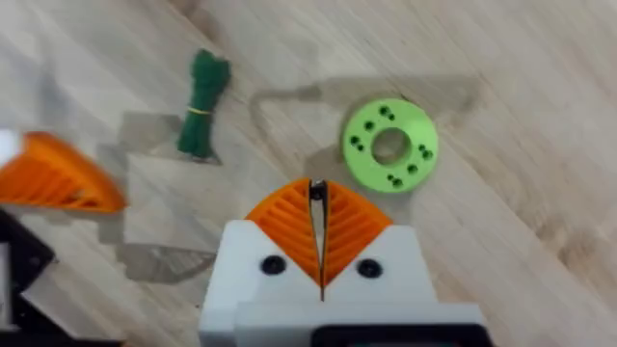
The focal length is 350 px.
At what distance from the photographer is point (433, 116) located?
343mm

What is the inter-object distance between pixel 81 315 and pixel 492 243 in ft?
1.51

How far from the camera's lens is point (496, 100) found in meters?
0.34

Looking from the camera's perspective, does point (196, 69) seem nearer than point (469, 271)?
Yes

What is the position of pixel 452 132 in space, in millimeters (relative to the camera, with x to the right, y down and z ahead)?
(137, -35, 345)

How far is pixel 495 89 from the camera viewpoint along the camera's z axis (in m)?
0.34

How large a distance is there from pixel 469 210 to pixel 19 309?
49.4 centimetres

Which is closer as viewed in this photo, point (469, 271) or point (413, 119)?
point (413, 119)

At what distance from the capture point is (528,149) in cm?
34.7

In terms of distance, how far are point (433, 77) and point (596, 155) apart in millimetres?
181

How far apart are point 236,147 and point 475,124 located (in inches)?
9.31

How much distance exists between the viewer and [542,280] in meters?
0.38

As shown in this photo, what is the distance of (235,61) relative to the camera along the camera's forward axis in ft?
1.10

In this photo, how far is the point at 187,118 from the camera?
0.33m

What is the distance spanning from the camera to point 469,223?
365 mm

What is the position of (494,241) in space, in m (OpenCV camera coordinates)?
(0.189, 0.076, 0.368)

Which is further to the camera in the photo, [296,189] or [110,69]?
[110,69]
